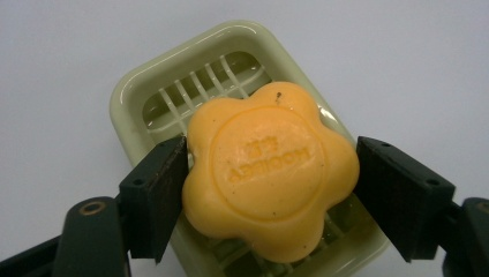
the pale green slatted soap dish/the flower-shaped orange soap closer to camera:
The flower-shaped orange soap.
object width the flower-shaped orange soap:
49mm.
